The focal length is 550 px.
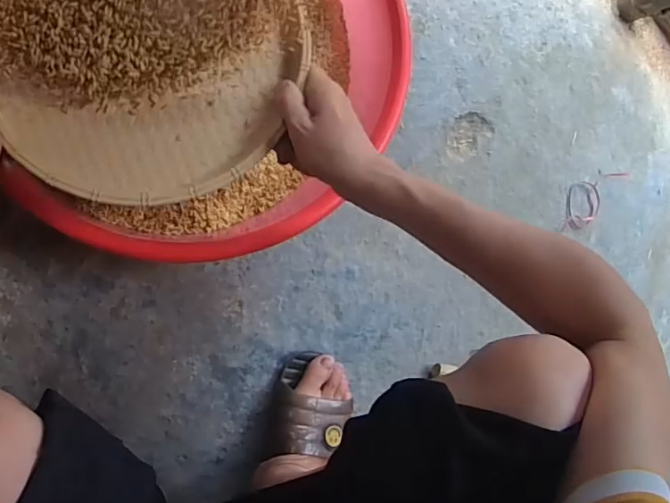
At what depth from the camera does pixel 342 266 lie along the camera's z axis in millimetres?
654

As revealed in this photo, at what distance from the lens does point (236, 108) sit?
410 mm

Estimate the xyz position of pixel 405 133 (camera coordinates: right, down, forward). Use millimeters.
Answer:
(93, -144, 688)

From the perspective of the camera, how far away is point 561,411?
28.1 cm

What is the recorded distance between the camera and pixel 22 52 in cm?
29.8

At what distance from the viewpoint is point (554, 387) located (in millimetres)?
293

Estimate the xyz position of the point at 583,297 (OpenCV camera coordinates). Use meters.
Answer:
(0.173, 0.038, 0.349)

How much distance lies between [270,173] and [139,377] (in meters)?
0.26

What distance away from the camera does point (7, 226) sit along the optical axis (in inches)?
20.57

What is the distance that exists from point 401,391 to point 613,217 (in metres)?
0.66

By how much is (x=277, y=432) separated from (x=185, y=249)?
0.848 feet

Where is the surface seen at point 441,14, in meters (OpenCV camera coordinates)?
(0.167, -0.316, 0.717)

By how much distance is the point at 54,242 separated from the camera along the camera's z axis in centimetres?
54.2

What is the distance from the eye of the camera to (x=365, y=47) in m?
0.58

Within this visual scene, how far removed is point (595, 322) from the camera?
346 millimetres
